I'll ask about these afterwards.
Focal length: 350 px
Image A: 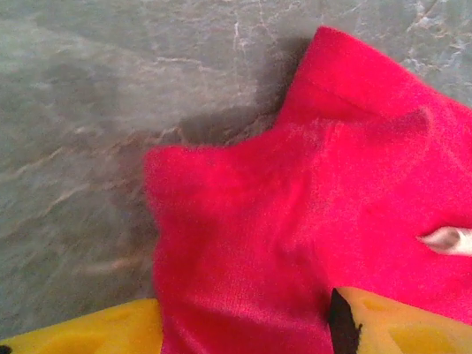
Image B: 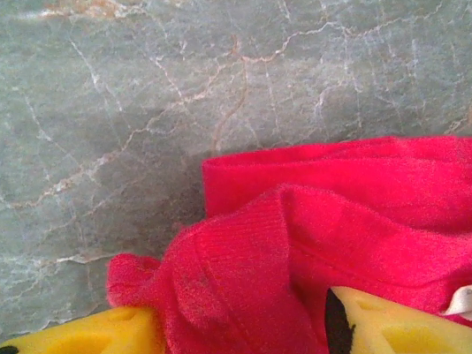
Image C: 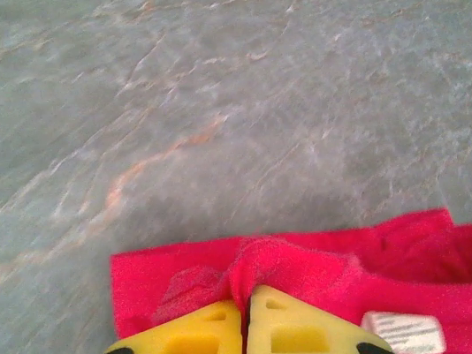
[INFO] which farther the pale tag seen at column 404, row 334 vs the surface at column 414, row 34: the surface at column 414, row 34
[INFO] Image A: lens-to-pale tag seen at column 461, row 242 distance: 5 inches
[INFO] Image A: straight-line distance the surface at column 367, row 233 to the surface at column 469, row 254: 2 inches
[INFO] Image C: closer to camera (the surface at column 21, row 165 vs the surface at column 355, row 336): the surface at column 355, row 336
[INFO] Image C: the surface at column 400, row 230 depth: 9 inches
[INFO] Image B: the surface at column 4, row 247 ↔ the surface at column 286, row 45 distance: 5 inches
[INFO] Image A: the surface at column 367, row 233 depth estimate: 5 inches
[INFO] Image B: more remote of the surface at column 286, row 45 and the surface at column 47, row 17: the surface at column 286, row 45
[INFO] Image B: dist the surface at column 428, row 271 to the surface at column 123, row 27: 5 inches
